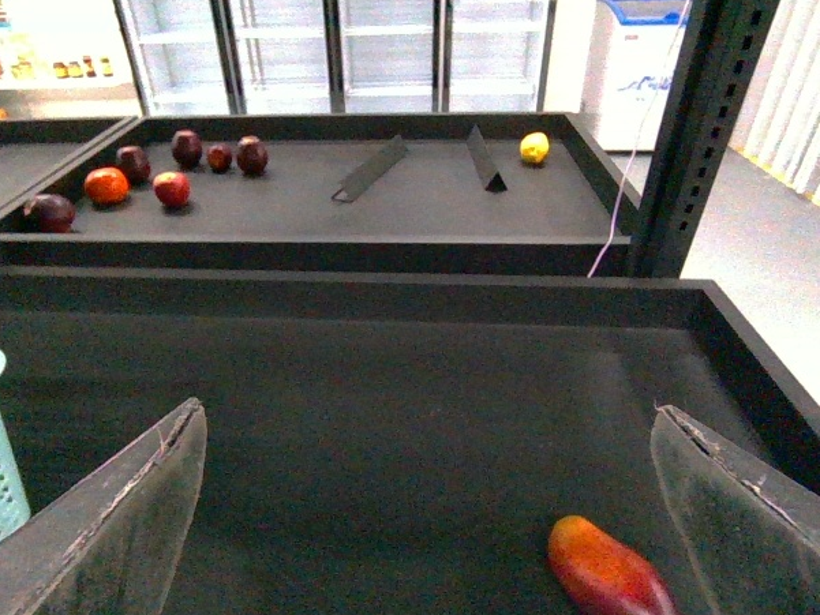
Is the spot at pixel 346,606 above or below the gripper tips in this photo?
below
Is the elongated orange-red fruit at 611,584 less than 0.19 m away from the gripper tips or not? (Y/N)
N
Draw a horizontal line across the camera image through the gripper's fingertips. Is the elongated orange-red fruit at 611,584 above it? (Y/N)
N
